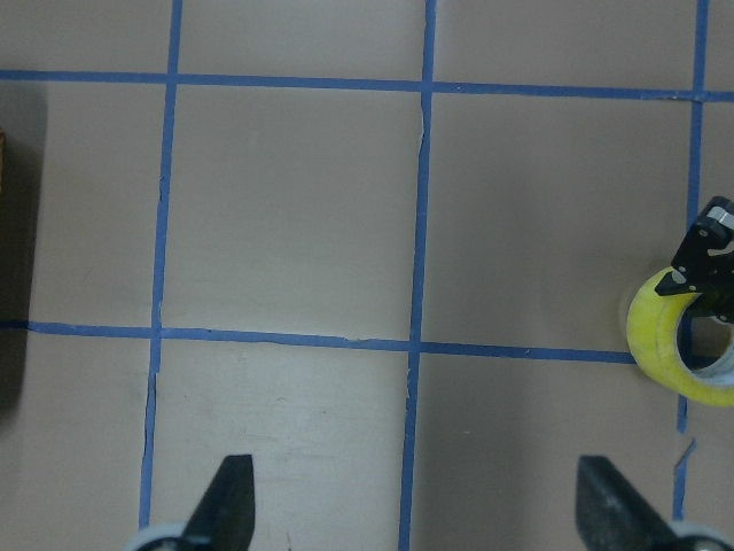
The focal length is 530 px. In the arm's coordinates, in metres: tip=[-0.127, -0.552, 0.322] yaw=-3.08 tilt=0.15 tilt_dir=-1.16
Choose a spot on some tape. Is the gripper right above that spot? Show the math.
Tape: pixel (654, 318)
Spot straight below the gripper: (402, 352)
Error right in the picture ≈ 0.196 m
Error up in the picture ≈ 0.032 m
Picture right, in the arm's axes = (cos(yaw), sin(yaw)) = (cos(-3.08), sin(-3.08)) = (-0.998, -0.062)
Picture up, in the arm's axes = (-sin(yaw), cos(yaw)) = (0.062, -0.998)
Move = error right × picture right + error up × picture up = 0.196 × (-0.998, -0.062) + 0.032 × (0.062, -0.998) = (-0.194, -0.044) m
Goal = tip + move = (-0.127, -0.552) + (-0.194, -0.044) = (-0.321, -0.596) m
Length of the move = √((-0.194)² + (-0.044)²) = 0.199 m
Lined up (within 0.02 m)? 0.199 ≥ 0.02, so no
